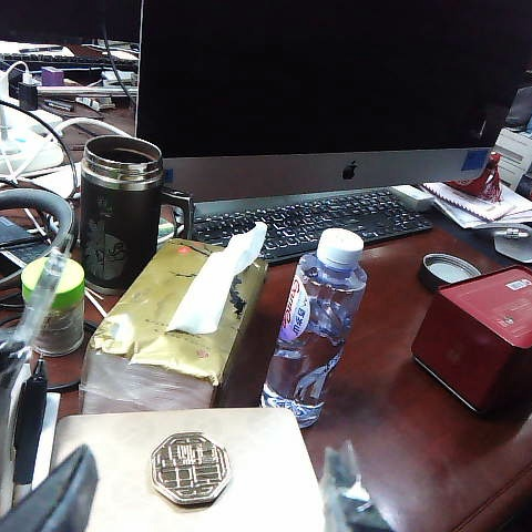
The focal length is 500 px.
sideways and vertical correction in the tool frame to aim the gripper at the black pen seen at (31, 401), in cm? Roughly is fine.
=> left by 12 centimeters, then down by 13 centimeters
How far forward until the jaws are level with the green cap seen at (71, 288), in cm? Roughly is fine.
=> 29 centimeters
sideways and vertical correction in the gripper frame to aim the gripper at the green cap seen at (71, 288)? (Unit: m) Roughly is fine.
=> left by 0.15 meters, then down by 0.16 meters
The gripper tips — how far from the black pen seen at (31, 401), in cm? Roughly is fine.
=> 23 centimeters
